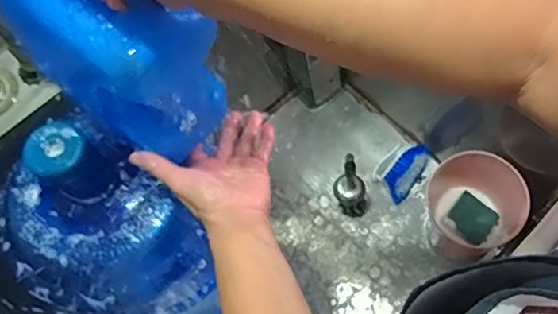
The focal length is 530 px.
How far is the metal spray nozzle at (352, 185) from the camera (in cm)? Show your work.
Edge pixels: (345, 156), (366, 211)
Real span ≈ 9.9 cm
Apparent span = √((366 − 345)² + (211 − 156)²) = 59 px
Distance from the camera = focal length × real span / apparent span = 530 × 9.9 / 59 = 88.9 cm
